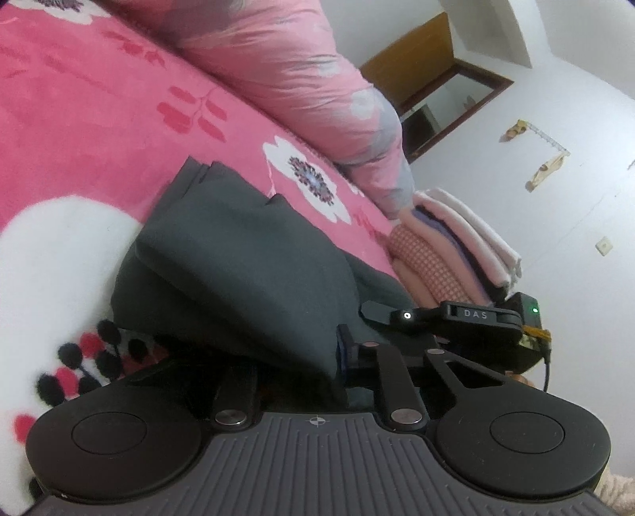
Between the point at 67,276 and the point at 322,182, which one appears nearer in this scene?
the point at 67,276

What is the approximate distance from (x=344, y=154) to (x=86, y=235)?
0.796 m

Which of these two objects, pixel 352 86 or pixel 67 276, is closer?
pixel 67 276

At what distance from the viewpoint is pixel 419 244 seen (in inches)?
26.19

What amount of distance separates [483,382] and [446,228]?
59.9 centimetres

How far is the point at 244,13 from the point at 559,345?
1672 millimetres

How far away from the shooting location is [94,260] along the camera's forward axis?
107mm

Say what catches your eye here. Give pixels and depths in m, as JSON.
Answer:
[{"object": "pink flowered blanket", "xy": [79, 131], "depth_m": 0.135}, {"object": "rolled pink quilt", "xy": [298, 76], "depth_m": 0.538}, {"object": "folded dark grey garment", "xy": [238, 274], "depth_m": 0.088}]

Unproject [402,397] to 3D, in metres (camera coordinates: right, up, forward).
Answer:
(0.021, -0.034, 0.068)

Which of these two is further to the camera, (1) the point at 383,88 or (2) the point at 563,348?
(1) the point at 383,88

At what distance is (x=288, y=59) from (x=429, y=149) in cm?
186.5

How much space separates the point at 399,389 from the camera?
7.2 cm

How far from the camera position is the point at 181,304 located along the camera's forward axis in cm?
8.8

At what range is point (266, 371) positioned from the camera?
8.8 cm

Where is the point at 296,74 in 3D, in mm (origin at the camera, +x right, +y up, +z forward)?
(-47, 391, 533)

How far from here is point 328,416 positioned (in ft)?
0.206

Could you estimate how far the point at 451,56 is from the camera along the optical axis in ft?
7.120

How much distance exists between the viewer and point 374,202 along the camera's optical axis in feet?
3.619
